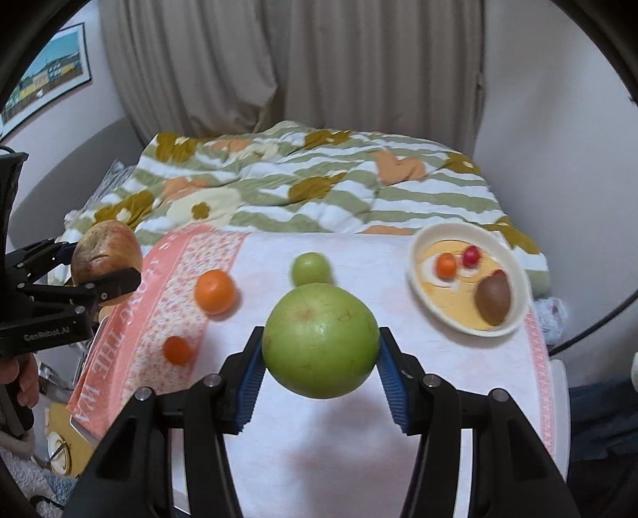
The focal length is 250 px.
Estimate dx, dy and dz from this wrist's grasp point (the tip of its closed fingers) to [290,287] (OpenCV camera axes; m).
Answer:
(-0.041, -0.016, 0.200)

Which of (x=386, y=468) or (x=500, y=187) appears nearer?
(x=386, y=468)

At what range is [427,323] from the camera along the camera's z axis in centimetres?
28.2

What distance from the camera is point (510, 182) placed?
0.774 m

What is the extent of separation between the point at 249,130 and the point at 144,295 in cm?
125.4

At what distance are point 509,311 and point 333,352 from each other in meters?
0.320

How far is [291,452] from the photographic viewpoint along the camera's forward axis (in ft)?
0.651

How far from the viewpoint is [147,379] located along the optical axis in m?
0.245

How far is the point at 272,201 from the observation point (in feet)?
2.482

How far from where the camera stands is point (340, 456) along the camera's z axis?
0.194 m

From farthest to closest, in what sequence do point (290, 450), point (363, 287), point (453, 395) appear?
point (363, 287), point (290, 450), point (453, 395)

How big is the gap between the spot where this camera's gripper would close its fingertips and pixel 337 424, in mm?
149

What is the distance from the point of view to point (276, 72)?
960mm

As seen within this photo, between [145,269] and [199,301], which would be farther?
[145,269]

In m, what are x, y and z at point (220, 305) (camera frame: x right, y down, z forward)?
(-0.123, 0.041, 0.285)

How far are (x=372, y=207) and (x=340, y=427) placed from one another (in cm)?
64.6

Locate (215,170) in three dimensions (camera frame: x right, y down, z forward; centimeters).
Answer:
(-43.2, -42.1, 88.8)

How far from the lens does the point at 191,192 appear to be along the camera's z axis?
788mm

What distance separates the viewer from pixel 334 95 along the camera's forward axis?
109.2 cm

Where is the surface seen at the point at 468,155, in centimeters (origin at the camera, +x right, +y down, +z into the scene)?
(85.6, -66.9, 110.1)

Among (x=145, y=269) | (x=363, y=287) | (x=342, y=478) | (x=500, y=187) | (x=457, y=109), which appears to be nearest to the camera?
(x=342, y=478)

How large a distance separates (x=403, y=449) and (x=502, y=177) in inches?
46.16

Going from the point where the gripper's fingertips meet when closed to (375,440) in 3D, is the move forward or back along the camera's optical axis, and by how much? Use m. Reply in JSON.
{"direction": "forward", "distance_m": 0.073}

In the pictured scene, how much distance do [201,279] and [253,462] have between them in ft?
0.742

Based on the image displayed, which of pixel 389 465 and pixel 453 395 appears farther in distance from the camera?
pixel 389 465

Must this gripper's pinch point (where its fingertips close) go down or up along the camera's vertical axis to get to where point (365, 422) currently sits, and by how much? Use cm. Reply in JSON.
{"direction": "down", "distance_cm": 11.9}

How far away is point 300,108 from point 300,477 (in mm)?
1491
